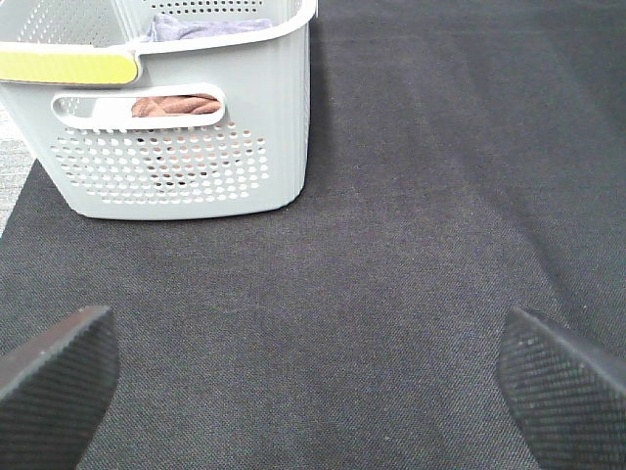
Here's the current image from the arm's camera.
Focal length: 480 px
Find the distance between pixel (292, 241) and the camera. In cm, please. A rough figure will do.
40cm.
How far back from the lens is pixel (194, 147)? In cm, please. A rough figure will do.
35cm.
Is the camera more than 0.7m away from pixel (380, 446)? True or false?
False.
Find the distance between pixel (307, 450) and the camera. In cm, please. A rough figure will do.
30cm.
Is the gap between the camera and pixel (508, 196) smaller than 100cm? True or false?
True.
